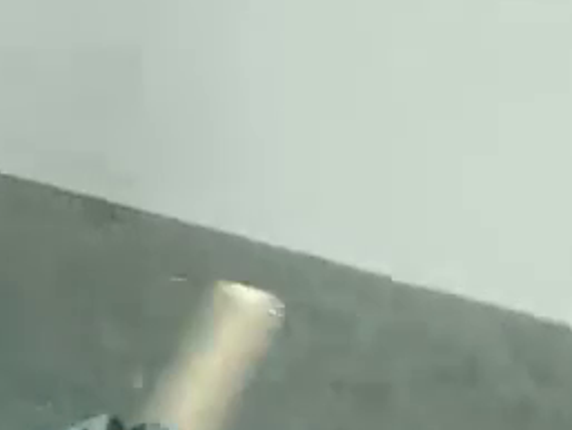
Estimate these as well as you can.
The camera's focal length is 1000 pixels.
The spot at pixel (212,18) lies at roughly 42 cm from the camera.
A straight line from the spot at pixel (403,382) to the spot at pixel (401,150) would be 10 cm long.
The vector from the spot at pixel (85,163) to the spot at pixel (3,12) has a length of 9 cm.
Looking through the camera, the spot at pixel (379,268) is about 48 cm away.
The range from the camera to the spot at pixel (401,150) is 43 cm.
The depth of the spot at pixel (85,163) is 49 cm.
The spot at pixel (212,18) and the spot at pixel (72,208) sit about 13 cm from each other.
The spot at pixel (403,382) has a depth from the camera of 44 cm.
